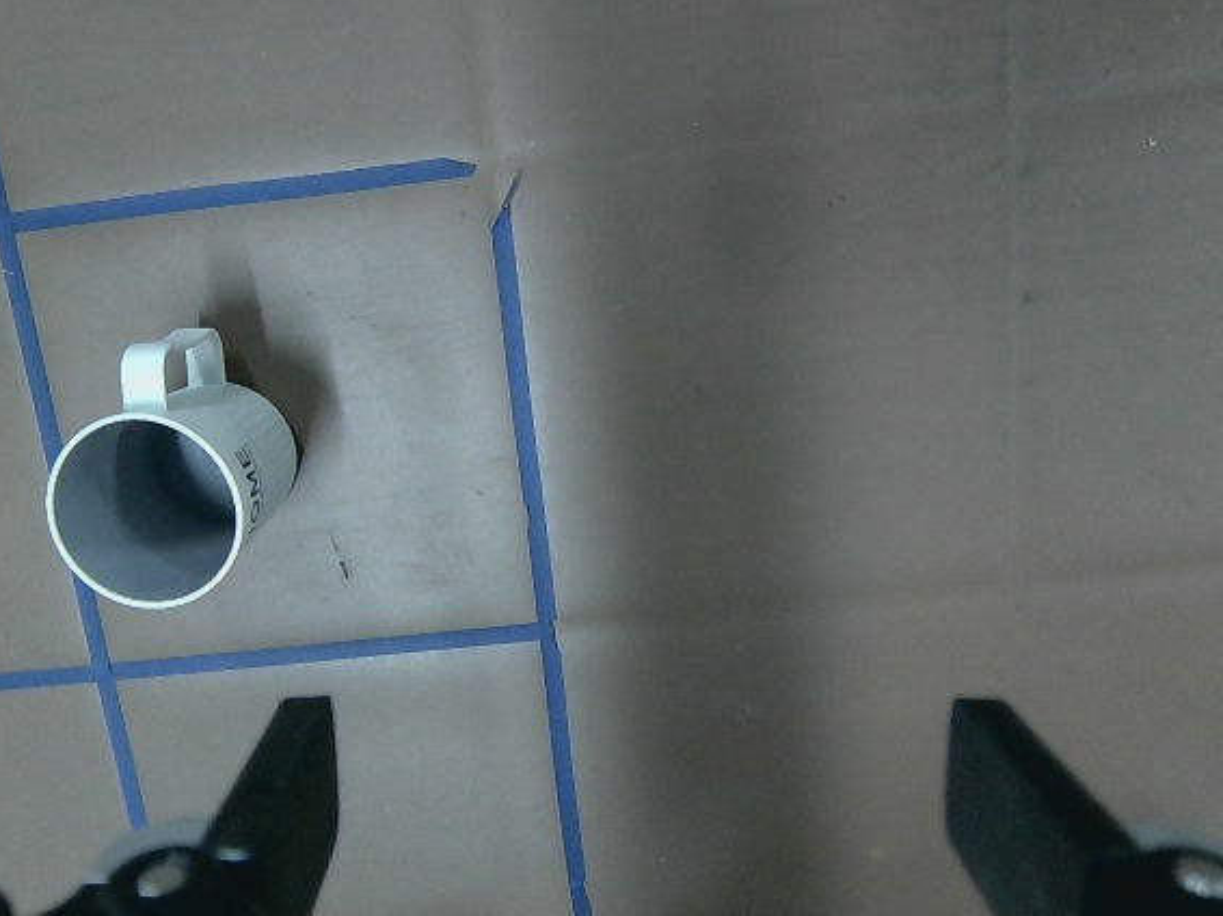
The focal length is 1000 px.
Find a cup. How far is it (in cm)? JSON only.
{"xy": [158, 493], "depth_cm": 50.1}
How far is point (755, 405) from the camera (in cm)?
49.0
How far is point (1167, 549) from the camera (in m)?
0.498
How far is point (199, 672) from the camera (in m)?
0.534
